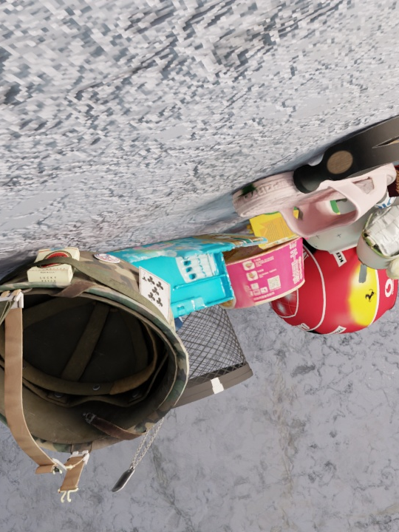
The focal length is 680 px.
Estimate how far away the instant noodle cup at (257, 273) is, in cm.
103.0
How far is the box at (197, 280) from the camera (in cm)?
81.8
